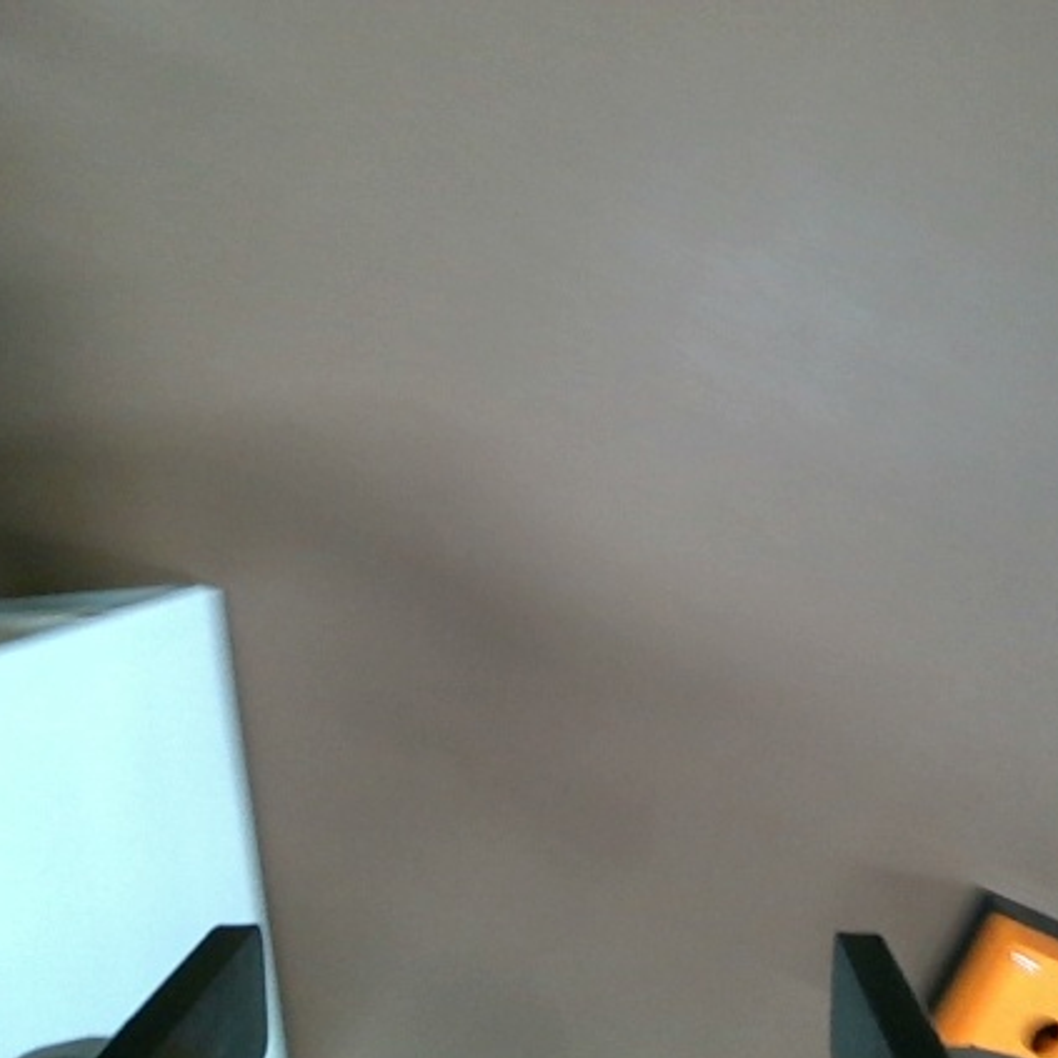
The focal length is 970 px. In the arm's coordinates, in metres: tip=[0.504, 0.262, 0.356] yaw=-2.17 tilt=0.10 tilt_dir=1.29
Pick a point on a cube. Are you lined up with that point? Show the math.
Cube: at (1041, 1006)
Spot straight below the gripper: (656, 616)
Gap right in the image: about 0.194 m
Gap up in the image: about -0.191 m
Image right, in the arm's axes = (cos(yaw), sin(yaw)) = (cos(-2.17), sin(-2.17)) = (-0.564, -0.826)
Image up, in the arm's axes = (-sin(yaw), cos(yaw)) = (0.826, -0.564)
Move = gap right * image right + gap up * image up = 0.194 * (-0.564, -0.826) + (-0.191) * (0.826, -0.564) = (-0.267, -0.053) m
Goal = tip + move = (0.504, 0.262) + (-0.267, -0.053) = (0.237, 0.209) m
Distance to move = sqrt((-0.267)^2 + (-0.053)^2) = 0.272 m
Lined up (within 0.02 m)? 0.272 >= 0.02, so no
